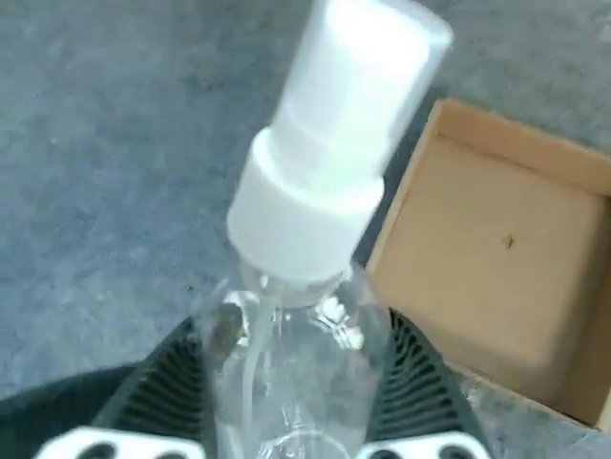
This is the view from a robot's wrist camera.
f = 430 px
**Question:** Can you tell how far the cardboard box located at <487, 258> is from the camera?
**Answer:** 295 millimeters

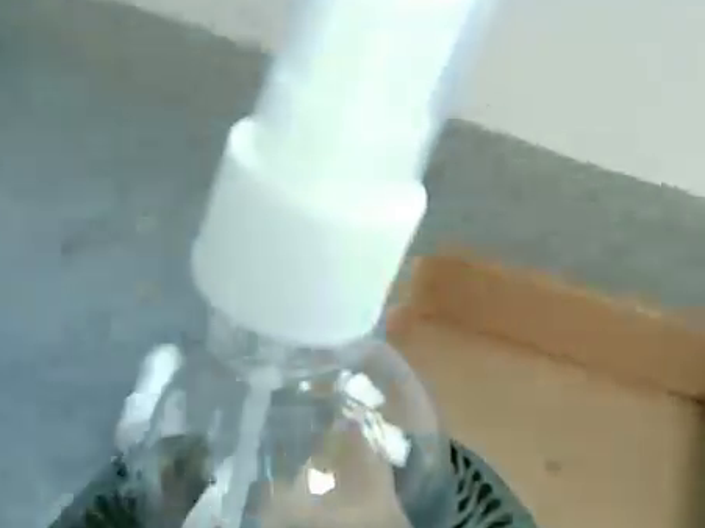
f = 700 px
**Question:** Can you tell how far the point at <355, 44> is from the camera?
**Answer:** 65 millimeters

